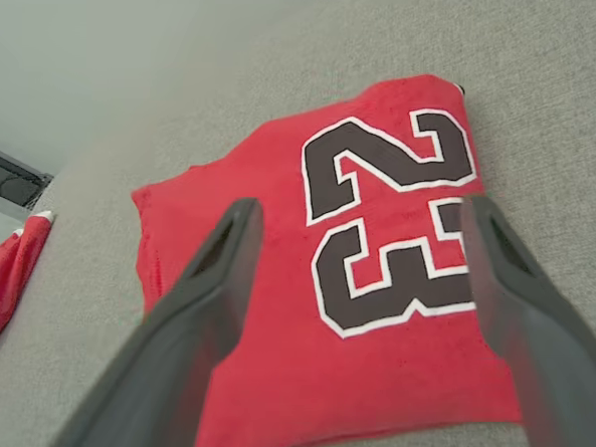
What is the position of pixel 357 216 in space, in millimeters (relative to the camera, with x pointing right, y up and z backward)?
(25, 3, -205)

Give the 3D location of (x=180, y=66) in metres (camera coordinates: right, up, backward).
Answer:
(-0.220, 0.296, -0.939)

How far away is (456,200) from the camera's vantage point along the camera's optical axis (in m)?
0.190

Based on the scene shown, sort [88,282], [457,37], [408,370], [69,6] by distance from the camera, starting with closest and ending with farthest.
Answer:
[408,370] < [457,37] < [88,282] < [69,6]

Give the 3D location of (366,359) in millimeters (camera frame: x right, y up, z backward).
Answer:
(25, -49, -185)

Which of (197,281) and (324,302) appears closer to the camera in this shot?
(197,281)

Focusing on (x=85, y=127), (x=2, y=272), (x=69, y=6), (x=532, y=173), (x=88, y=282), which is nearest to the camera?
(x=532, y=173)

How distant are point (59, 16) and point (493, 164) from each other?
35.20 inches

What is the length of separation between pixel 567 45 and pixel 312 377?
0.189 meters

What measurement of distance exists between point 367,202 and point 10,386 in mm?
418

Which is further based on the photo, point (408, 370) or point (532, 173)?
point (532, 173)

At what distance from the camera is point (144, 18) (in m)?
0.850

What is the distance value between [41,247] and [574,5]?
56.7cm

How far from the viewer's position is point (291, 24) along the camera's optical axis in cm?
44.8

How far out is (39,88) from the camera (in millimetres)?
1054

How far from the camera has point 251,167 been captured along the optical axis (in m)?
0.270

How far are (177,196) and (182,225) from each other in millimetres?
23

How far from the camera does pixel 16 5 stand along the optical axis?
86.5 cm

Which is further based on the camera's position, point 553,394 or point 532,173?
point 532,173

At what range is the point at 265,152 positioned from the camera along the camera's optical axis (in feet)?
0.875

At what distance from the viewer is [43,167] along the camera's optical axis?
1.332 metres

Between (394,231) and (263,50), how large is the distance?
31.1 cm

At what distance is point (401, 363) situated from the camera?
6.95 inches
